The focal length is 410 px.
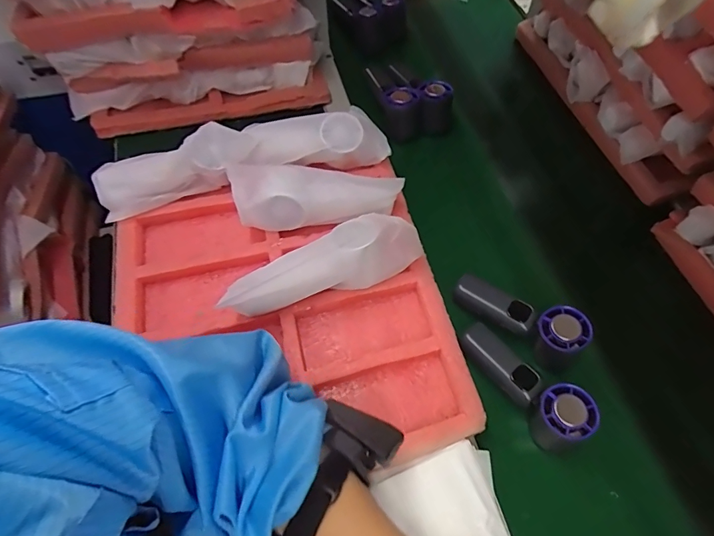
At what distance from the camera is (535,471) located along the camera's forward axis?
1.549ft

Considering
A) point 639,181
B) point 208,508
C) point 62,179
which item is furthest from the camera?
point 62,179

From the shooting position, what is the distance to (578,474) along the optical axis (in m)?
0.466

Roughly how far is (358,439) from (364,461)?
0.017 m

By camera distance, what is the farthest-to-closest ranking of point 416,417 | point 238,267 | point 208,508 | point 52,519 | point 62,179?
point 62,179 > point 238,267 > point 416,417 > point 208,508 > point 52,519

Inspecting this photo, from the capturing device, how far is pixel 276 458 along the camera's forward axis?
0.966 feet

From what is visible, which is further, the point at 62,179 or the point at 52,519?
the point at 62,179

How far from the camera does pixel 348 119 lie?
0.532 m

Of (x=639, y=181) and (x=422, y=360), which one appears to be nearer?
(x=422, y=360)

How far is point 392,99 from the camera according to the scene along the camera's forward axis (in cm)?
59.6

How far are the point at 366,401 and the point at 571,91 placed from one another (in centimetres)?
57.8

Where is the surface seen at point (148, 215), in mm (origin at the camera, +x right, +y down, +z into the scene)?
(-242, -61, 514)

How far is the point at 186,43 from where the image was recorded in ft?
1.828

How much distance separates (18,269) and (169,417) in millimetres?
538

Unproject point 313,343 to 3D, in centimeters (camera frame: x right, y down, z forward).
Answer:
(-4.5, 8.0, 45.0)

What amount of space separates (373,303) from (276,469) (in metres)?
0.215

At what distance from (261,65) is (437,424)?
1.796 ft

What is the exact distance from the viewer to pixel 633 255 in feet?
2.071

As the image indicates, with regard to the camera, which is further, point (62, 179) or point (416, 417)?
point (62, 179)

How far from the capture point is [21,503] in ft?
0.625

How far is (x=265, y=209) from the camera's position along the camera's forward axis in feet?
1.543

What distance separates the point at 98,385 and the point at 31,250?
0.575 meters

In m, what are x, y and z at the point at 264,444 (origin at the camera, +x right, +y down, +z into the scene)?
(-0.062, 0.122, 0.293)
